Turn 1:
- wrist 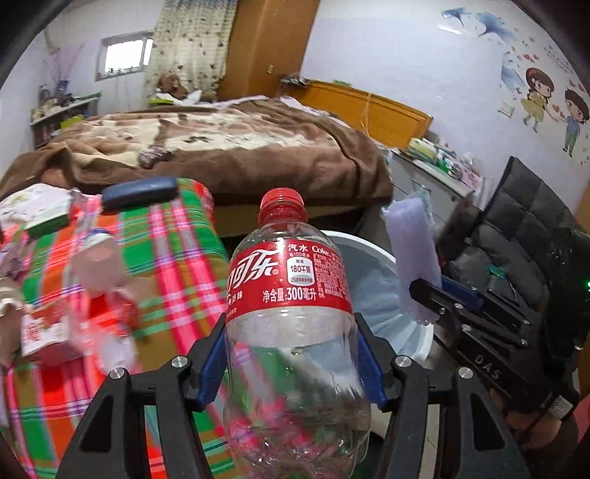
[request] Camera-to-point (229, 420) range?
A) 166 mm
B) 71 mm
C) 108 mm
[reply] B)
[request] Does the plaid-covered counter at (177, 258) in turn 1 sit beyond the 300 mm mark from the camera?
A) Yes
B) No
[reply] B)
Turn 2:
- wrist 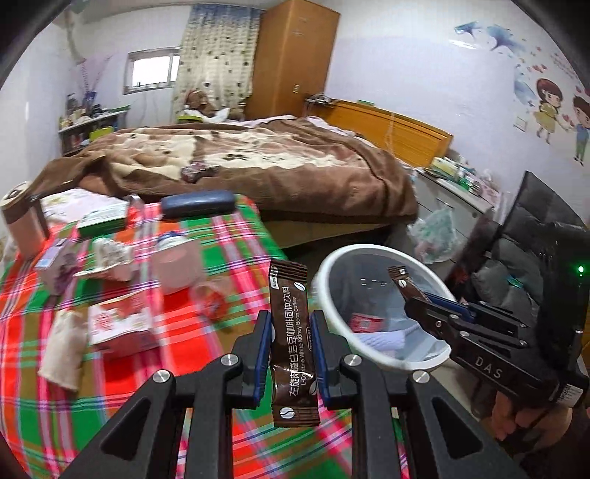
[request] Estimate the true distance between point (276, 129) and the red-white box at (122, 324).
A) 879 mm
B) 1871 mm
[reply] B)
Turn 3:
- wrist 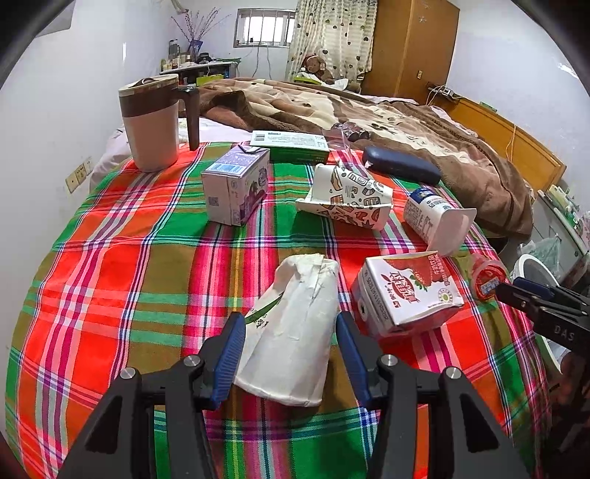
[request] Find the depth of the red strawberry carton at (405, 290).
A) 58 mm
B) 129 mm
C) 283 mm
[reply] B)
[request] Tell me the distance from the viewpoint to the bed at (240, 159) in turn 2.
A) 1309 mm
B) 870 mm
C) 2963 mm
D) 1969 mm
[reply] B)
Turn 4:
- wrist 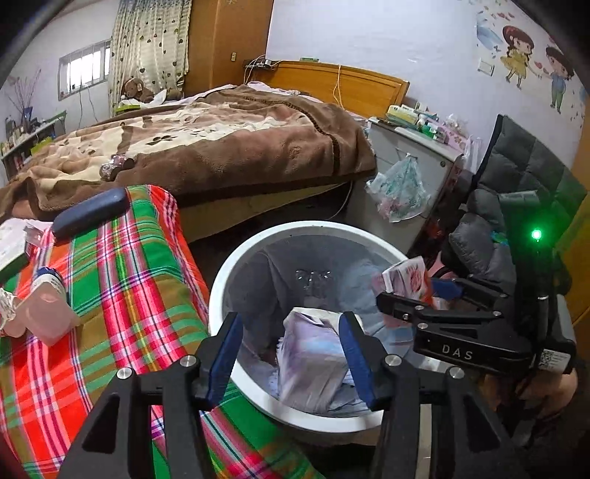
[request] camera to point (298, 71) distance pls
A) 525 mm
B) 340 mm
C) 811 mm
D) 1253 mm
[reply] D)
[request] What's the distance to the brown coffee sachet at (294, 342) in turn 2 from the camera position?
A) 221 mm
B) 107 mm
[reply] B)
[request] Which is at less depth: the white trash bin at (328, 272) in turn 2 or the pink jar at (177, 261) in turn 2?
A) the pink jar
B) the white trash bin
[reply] A)
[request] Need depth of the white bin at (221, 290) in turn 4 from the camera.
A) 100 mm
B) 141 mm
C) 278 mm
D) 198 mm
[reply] D)
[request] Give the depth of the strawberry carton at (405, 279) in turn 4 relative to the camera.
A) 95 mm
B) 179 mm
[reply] B)
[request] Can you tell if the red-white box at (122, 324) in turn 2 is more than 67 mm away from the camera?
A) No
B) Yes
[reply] B)
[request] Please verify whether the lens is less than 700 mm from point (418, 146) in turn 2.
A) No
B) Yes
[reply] A)
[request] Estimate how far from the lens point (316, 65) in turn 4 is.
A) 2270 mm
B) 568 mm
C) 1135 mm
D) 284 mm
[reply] C)
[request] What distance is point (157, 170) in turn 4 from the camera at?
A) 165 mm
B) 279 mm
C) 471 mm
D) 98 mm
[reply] C)
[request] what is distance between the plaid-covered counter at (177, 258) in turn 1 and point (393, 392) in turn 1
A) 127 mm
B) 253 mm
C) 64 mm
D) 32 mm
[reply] B)
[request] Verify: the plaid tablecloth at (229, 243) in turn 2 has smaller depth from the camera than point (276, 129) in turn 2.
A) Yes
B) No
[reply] A)
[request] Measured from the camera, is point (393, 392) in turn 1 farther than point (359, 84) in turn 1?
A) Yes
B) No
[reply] B)
